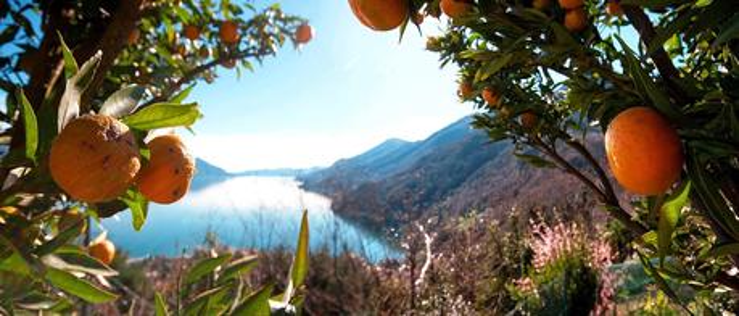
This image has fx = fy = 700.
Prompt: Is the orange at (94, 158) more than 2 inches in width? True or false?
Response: true

